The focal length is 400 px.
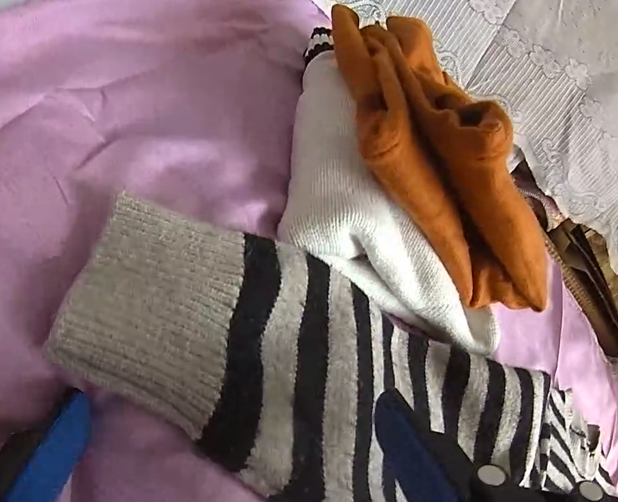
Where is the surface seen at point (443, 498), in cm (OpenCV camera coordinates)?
(3.2, 5.1, 7.0)

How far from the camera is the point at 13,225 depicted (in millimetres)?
108

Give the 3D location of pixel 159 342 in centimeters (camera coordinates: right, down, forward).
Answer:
(-4.6, 2.8, 11.3)

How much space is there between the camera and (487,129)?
146 millimetres

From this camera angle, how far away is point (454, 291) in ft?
0.684

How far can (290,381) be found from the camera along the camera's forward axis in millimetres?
130

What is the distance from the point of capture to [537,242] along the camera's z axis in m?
0.191

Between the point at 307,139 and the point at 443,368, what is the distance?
145mm

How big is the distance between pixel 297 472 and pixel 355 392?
4.1 centimetres

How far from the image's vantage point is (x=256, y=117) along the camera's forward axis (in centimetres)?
23.2

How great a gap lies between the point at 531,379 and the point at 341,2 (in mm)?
449

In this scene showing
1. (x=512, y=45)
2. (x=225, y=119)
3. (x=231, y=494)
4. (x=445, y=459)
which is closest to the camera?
(x=445, y=459)

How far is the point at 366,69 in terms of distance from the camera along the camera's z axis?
0.660ft

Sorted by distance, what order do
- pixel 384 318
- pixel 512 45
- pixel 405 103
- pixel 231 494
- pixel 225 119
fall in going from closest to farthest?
pixel 231 494, pixel 405 103, pixel 384 318, pixel 225 119, pixel 512 45

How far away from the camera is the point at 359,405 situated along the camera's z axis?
14.4 cm

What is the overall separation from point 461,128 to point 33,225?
0.167m

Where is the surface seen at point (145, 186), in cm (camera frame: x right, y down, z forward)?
(-6.6, -2.8, 15.2)

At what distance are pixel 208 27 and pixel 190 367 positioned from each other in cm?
26.6

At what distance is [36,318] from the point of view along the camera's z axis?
0.322 ft

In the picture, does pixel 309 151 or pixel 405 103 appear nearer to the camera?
pixel 405 103

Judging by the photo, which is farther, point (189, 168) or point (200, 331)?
point (189, 168)

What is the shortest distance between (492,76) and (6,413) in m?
0.611

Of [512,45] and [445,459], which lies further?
[512,45]
